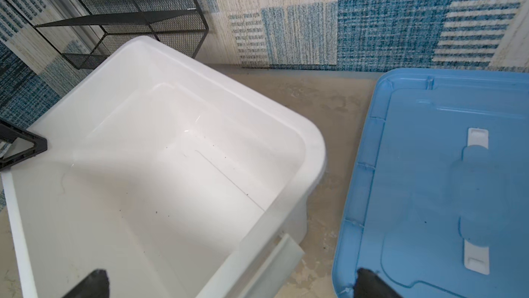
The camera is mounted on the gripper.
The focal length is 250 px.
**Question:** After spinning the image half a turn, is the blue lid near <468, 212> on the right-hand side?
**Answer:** No.

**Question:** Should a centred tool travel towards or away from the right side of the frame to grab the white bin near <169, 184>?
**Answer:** Away from.

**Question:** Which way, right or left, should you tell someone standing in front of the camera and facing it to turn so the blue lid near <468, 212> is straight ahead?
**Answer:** Left.

